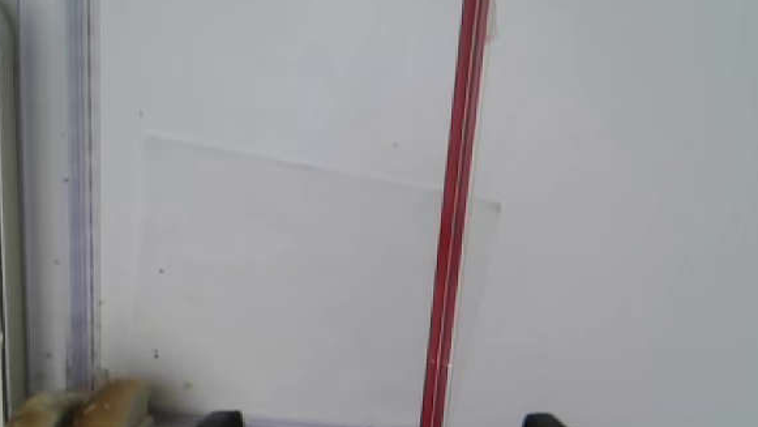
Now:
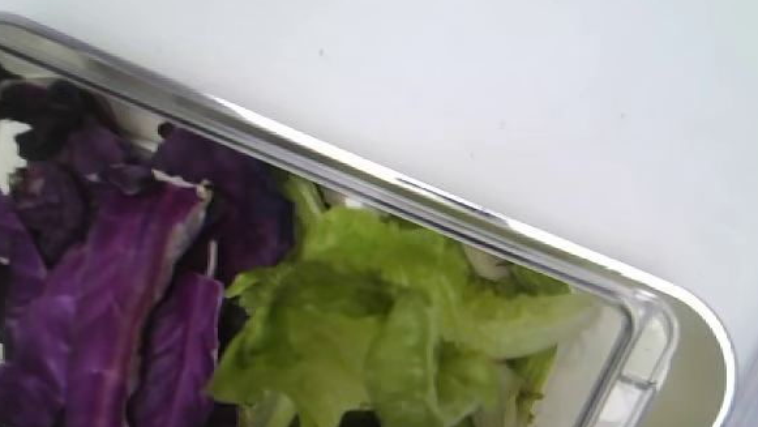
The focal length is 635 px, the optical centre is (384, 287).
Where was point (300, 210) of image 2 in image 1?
out of view
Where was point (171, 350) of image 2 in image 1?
out of view
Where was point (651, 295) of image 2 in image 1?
out of view
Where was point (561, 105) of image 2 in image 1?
out of view
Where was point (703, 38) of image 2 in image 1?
out of view
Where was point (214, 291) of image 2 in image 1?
out of view
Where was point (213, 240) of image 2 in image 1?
out of view
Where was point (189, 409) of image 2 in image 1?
out of view
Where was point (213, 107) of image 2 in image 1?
out of view
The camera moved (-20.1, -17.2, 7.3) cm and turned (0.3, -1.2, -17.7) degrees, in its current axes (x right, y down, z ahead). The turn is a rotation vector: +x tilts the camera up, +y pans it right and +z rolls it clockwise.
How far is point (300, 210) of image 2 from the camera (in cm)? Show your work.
In image 1: out of view, so can't triangulate
Depth: about 18.3 cm
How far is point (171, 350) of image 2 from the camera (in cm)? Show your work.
In image 1: out of view, so can't triangulate
Depth: about 19.0 cm
